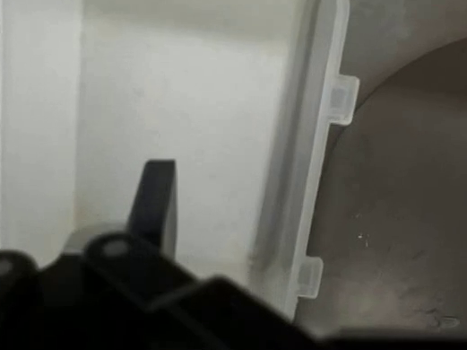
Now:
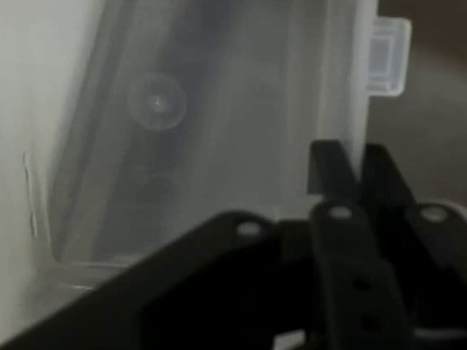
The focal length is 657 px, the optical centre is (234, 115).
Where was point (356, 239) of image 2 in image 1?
on the gripper
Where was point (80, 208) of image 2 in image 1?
hidden
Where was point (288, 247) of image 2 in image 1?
on the gripper
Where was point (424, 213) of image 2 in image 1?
on the gripper
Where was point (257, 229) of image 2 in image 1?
on the gripper
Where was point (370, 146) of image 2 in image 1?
on the gripper
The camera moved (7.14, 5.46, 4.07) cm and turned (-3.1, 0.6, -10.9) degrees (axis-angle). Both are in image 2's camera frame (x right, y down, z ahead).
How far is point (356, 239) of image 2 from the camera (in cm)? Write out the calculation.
Same point in image 1: it moves with the camera, so can't triangulate
Depth by eye ≈ 11.8 cm
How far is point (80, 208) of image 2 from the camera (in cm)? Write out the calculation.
Same point in image 1: hidden, so can't triangulate
Depth by eye ≈ 26.0 cm
